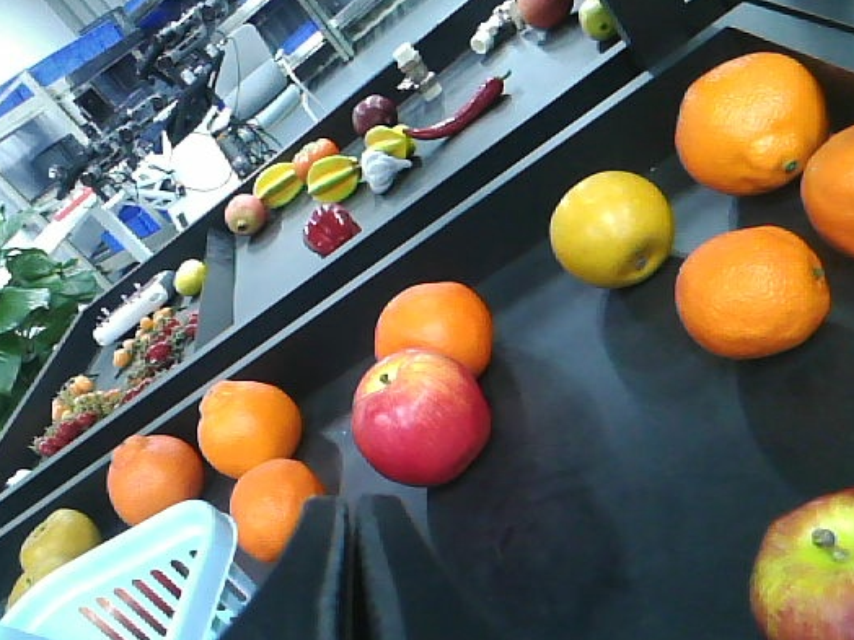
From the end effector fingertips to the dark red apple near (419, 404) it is 41.0 centimetres.
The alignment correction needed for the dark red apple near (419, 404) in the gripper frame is 4.9 centimetres to the right and 14.7 centimetres down.
